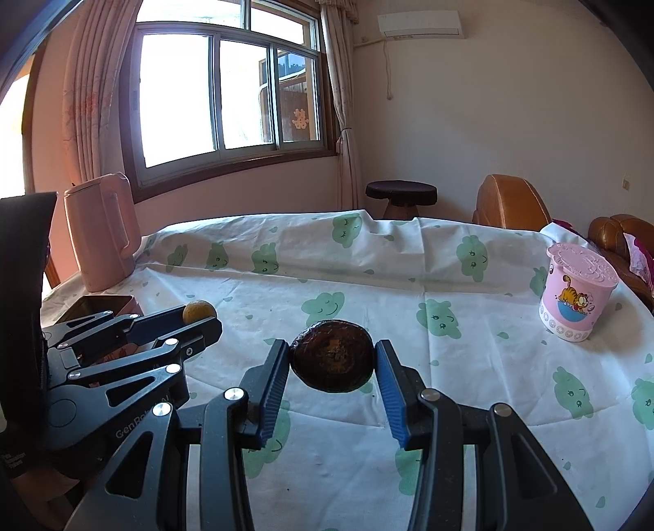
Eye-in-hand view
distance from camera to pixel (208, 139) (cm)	119.8
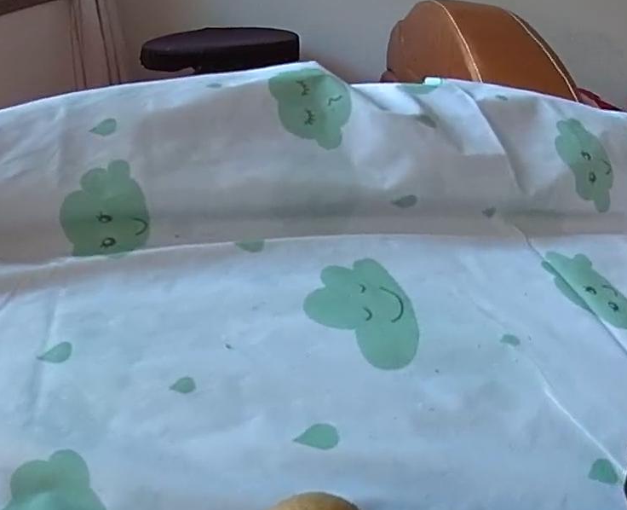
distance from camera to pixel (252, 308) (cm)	20.5
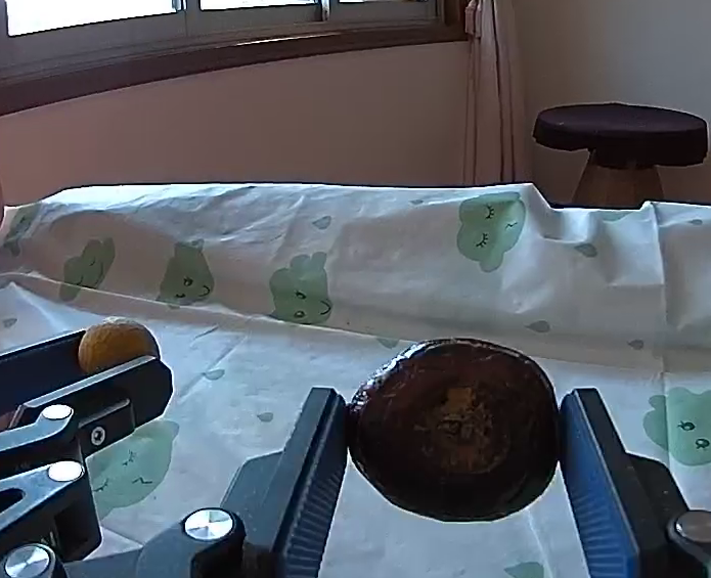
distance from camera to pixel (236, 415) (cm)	30.4
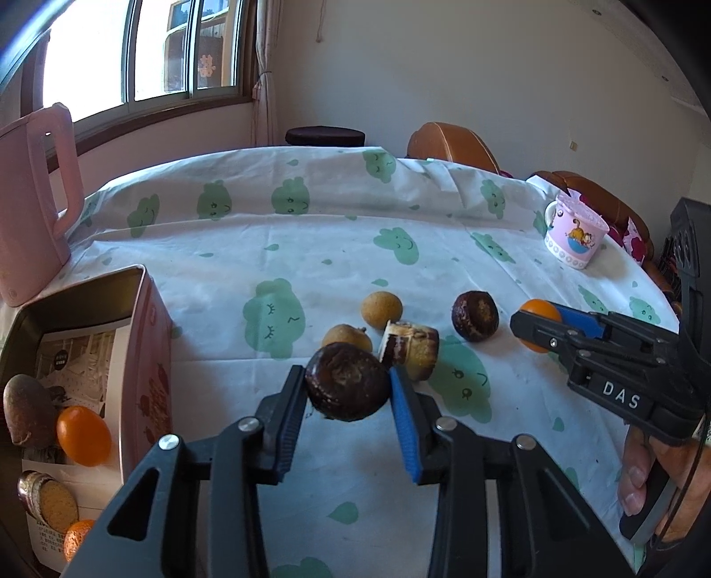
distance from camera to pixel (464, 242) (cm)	28.9
